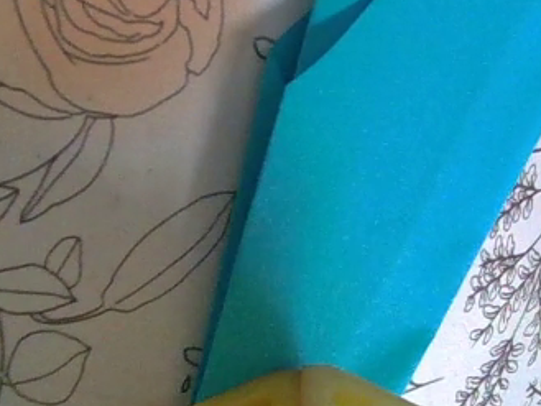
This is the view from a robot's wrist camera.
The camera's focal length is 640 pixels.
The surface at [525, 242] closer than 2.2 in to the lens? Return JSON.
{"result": false}
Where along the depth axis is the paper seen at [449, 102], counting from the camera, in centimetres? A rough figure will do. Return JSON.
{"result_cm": 10}
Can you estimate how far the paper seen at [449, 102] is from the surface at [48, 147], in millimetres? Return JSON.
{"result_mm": 58}
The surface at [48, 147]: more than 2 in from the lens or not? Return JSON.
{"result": true}
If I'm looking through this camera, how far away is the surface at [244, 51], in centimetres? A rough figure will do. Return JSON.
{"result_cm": 8}
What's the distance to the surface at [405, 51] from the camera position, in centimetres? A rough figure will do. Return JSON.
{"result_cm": 9}
